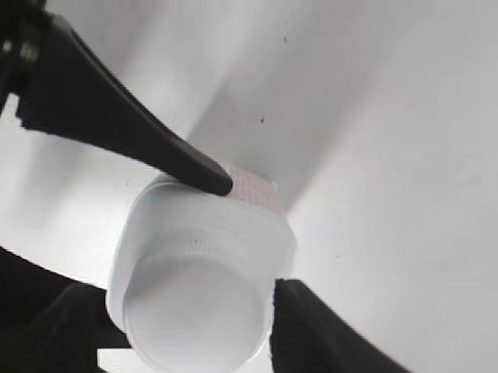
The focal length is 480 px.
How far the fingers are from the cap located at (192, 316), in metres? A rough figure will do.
about 0.01 metres
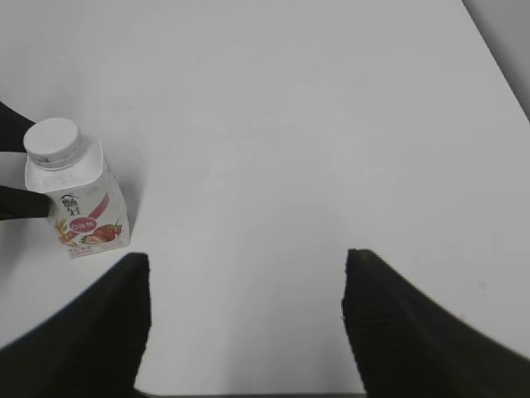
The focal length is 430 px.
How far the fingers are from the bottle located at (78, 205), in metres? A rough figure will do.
about 0.24 metres
